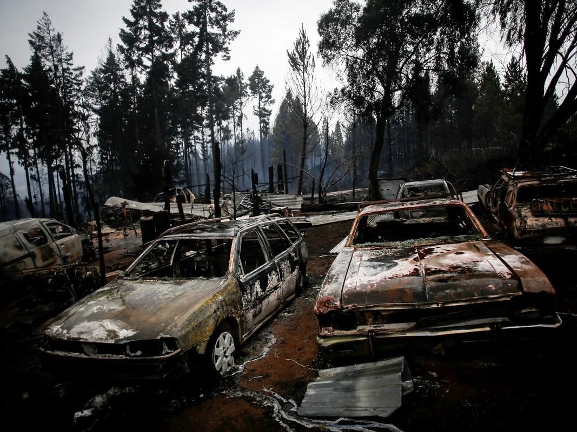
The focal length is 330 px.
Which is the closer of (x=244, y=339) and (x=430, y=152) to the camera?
(x=244, y=339)

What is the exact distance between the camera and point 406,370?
2.67 m

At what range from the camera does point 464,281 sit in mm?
2727

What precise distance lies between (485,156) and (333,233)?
19.9 m

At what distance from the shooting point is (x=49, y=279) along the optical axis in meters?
6.61

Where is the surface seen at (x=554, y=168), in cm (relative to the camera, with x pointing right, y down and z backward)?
(574, -102, -701)

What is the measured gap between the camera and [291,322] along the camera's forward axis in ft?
15.4

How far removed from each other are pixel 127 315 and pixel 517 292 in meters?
3.45

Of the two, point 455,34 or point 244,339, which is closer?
point 244,339

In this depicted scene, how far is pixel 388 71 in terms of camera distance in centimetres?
1661

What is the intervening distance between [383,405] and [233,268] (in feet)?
7.36

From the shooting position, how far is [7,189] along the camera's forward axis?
42.7 meters

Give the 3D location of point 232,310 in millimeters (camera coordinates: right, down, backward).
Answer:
(-615, 1042, -3670)

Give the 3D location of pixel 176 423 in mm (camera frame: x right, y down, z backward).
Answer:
(-922, 1708, -2762)

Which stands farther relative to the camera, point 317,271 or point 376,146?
point 376,146

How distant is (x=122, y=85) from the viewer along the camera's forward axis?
3419 centimetres

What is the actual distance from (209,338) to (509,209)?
5.77 m

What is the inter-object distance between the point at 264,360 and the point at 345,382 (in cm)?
128

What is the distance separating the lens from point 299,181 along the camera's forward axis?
2172 cm

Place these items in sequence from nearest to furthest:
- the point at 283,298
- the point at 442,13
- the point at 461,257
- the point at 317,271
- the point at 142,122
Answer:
the point at 461,257 → the point at 283,298 → the point at 317,271 → the point at 442,13 → the point at 142,122

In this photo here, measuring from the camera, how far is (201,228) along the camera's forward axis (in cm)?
484

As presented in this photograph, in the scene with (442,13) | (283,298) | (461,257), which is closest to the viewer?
(461,257)

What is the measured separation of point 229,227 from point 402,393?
3024 millimetres
